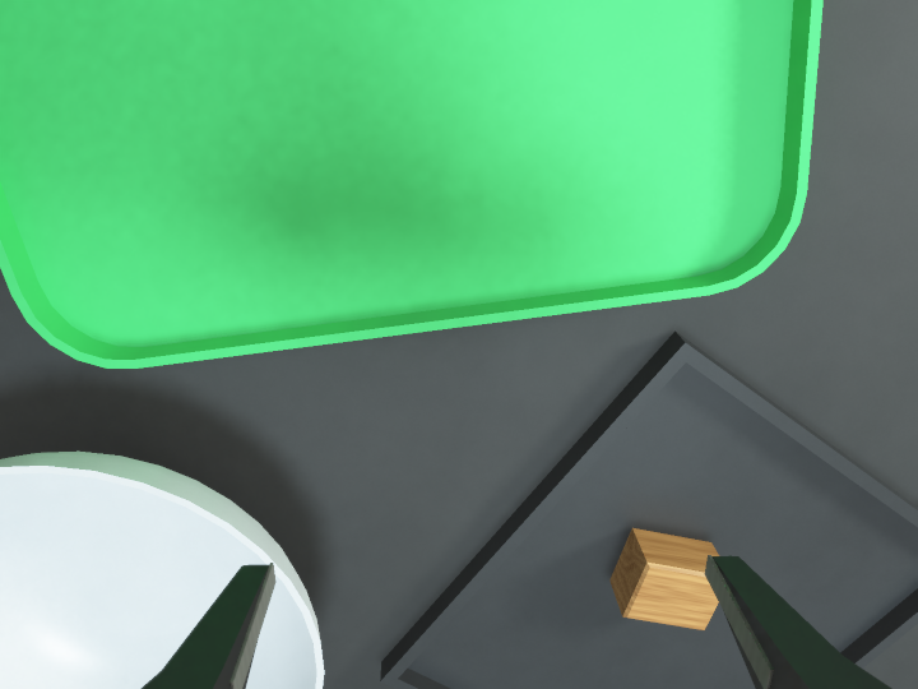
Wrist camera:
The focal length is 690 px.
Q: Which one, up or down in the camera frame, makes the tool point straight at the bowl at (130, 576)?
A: Down, as the camera sees it.
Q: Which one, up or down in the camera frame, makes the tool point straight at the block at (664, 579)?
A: Down, as the camera sees it.
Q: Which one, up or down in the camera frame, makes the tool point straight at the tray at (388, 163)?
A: Up, as the camera sees it.
